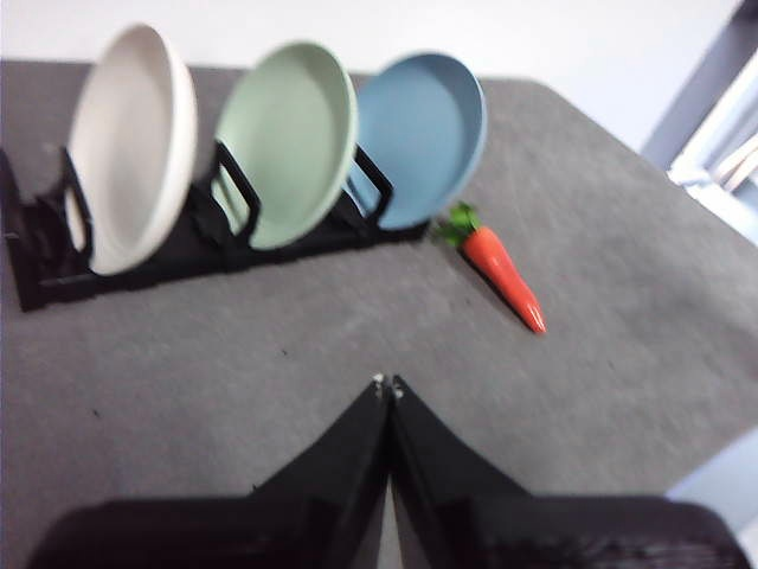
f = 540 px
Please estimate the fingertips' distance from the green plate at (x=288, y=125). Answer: about 17.5 in
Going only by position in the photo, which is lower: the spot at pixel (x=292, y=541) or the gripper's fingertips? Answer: the spot at pixel (x=292, y=541)
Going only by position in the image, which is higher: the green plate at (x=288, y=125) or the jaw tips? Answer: the green plate at (x=288, y=125)
